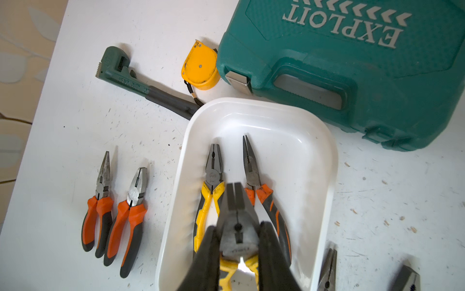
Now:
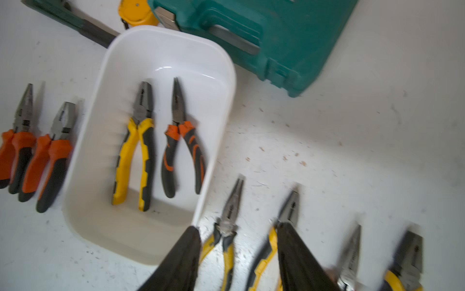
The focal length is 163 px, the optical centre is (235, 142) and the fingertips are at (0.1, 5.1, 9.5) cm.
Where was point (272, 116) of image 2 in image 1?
[363, 171]
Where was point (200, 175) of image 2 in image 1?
[288, 248]
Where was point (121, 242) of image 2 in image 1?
out of view
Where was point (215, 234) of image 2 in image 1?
out of view
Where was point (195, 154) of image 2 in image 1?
[278, 223]
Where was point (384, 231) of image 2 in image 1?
out of view
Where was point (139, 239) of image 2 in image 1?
out of view
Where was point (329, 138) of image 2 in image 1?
[446, 198]
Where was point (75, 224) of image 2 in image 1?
out of view
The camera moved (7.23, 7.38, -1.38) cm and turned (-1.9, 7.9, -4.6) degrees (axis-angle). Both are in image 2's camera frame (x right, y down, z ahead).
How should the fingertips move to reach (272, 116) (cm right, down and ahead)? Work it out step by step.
Same point in image 1: (363, 171)
Lens distortion: small
With the camera's turn undone = (363, 171) rotated by (1.9, -7.9, 4.6) degrees = (327, 171)
Parallax in x = 327 - 272 = 55 px
Pixels from centre = 327 - 235 = 92 px
Depth = (focal length × move right - pixels from centre × move ahead) / parallax = (163 × 7.23 - 92 × (-1.38)) / 55 = (1178.49 - (-126.96)) / 55 = 1305.45 / 55 = 23.7 cm
Right of the camera ≈ 5.4 cm
Down from the camera ≈ -3.5 cm
From the fingertips = (right, down, depth) - fingertips = (5.4, -3.5, 23.7) - (0.1, 5.1, 9.5) = (5.3, -8.6, 14.2) cm
If I closed now, would that point be between the fingertips? no
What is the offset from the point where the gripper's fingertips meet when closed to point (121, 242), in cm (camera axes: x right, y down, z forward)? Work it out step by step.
Same point in image 1: out of view, so can't triangulate
Depth ≈ 19.2 cm
Right of the camera ≈ -13.4 cm
Down from the camera ≈ 11.0 cm
From the fingertips = (right, down, depth) - fingertips = (-13.4, 11.0, 19.2) - (0.1, 5.1, 9.5) = (-13.5, 5.9, 9.7) cm
If I closed now, would that point be between the fingertips? no
